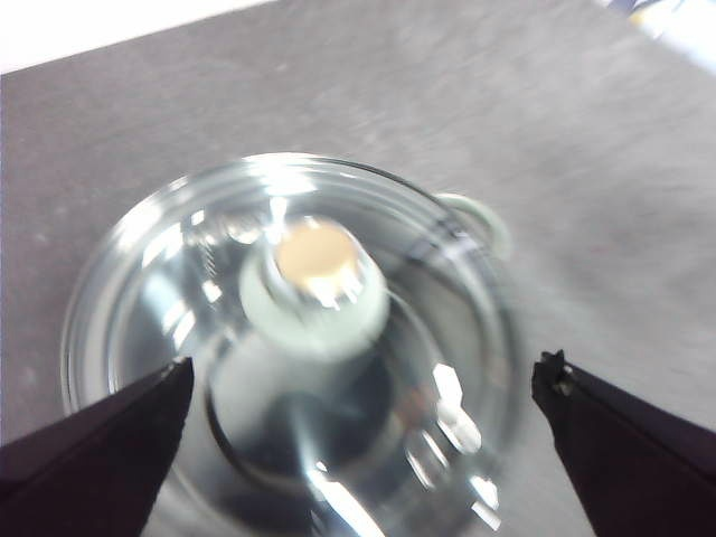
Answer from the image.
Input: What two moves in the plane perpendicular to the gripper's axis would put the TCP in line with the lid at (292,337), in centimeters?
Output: left by 3.5, down by 4.4
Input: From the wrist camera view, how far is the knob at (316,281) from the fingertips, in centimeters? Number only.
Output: 10.1
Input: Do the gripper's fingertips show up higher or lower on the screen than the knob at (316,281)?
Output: lower
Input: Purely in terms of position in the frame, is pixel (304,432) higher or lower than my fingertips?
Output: lower
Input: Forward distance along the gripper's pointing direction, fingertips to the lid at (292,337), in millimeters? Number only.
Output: 101
